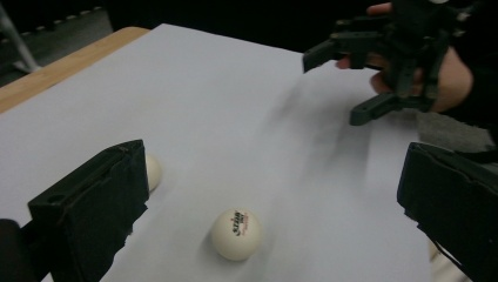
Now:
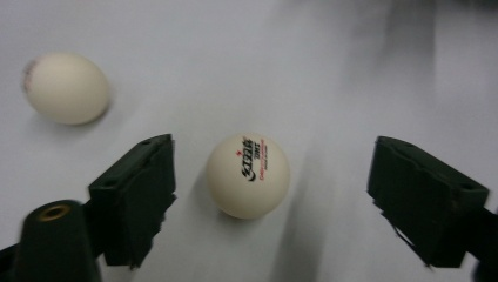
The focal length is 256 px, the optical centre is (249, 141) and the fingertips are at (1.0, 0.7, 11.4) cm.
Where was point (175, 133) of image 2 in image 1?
[194, 205]
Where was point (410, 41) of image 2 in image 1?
[352, 149]
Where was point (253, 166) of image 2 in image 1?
[239, 227]
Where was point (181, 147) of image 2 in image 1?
[197, 214]
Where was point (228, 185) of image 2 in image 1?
[224, 237]
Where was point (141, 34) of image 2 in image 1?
[180, 135]
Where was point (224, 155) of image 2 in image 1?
[223, 220]
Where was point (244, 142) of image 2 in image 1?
[235, 213]
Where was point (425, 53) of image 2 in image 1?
[361, 157]
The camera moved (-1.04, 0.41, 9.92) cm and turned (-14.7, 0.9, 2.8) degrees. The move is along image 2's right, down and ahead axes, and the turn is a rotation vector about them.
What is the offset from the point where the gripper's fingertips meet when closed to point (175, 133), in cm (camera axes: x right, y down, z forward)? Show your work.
Match in image 1: (194, 205)
Lens distortion: small
Corrected for the turn = (194, 205) rotated by (14.7, -0.9, -2.8) degrees = (193, 141)
Shift in x = 193 - 175 = 18 px
Pixels from centre = 193 - 249 = -56 px
Depth = (focal length * move right - pixels from centre * move ahead) / shift = (256 * (-1.04) - (-56) * 9.92) / 18 = (-266.24 - (-555.52)) / 18 = 289.28 / 18 = 16.1 cm
Right of the camera = (x - centre x) * depth / focal length = (175 - 249) * 16.1 / 256 = -4.7 cm
Down from the camera = (y - centre y) * depth / focal length = (133 - 141) * 16.1 / 256 = -0.5 cm
Offset = (right, down, depth) - fingertips = (-4.7, -0.5, 16.1) - (1.0, 0.7, 11.4) = (-5.7, -1.2, 4.7) cm
Between the fingers? no
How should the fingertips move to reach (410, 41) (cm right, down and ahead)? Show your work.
Match in image 1: (352, 149)
Lens distortion: small
Corrected for the turn = (352, 149) rotated by (14.7, -0.9, -2.8) degrees = (349, 77)
Shift in x = 349 - 410 = -61 px
Pixels from centre = 349 - 249 = 100 px
Depth = (focal length * move right - pixels from centre * move ahead) / shift = (256 * (-1.04) - 100 * 9.92) / (-61) = (-266.24 - 992) / (-61) = -1258.24 / (-61) = 20.6 cm
Right of the camera: about 13.1 cm
Down from the camera: about -8.2 cm
Offset = (right, down, depth) - fingertips = (13.1, -8.2, 20.6) - (1.0, 0.7, 11.4) = (12.1, -8.9, 9.2) cm
Between the fingers? no
